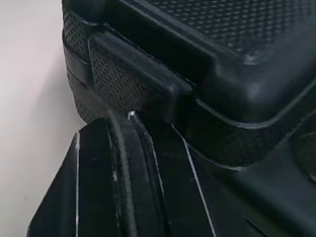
The scene depth at the latch at (137, 79) is 3.5in.
The estimated depth of the spot at (302, 100) from the camera is 3.3in.
The scene depth at the spot at (233, 92) is 3.1in.
Going straight from the latch at (137, 79) to the spot at (233, 92) covers 0.9in.
The camera is separated from the spot at (173, 149) by 3.1in.
The camera's distance to the spot at (132, 33) comes out to 3.7in.
As far as I can tell, the spot at (239, 160) is 3.4in from the camera.
The vector from the spot at (100, 64) to the spot at (239, 136) has a length of 1.6in.
